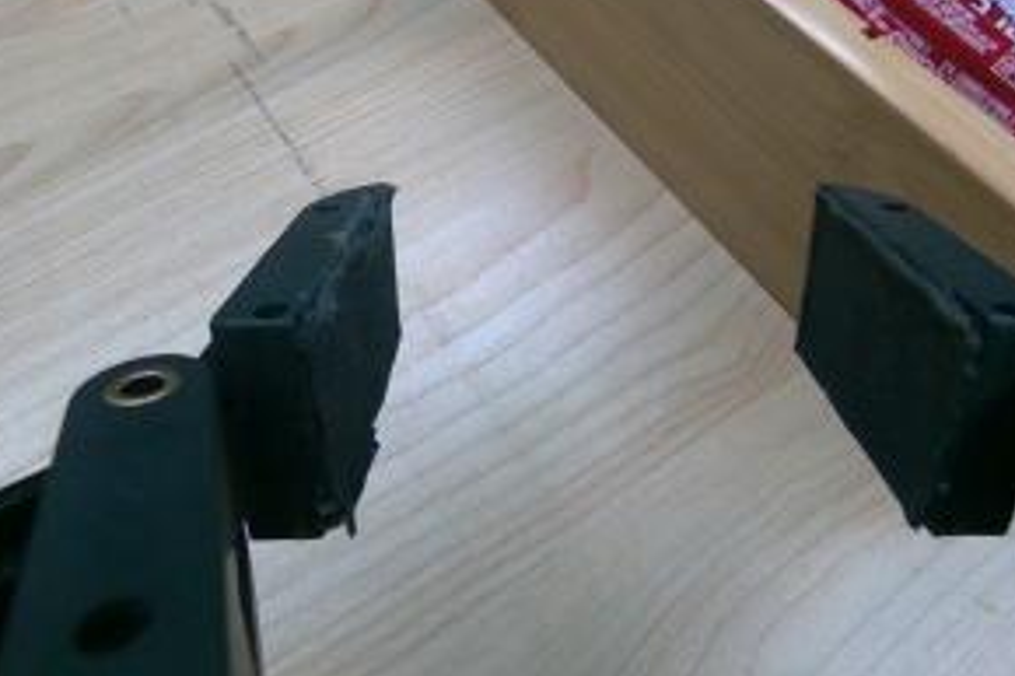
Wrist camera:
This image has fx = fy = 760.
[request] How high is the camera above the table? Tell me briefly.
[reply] It's 172 mm up.
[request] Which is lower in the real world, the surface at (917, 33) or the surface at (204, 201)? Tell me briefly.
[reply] The surface at (204, 201) is lower.
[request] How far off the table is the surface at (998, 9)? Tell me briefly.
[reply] Its height is 58 mm.
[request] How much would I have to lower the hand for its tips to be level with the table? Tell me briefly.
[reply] The tips are 76 mm up.
